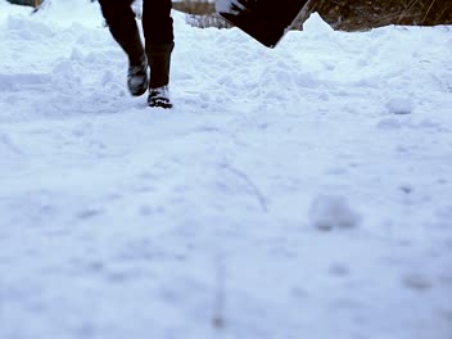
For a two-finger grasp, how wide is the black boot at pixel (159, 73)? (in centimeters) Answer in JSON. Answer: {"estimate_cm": 9}
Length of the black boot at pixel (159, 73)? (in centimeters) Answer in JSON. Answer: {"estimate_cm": 32}
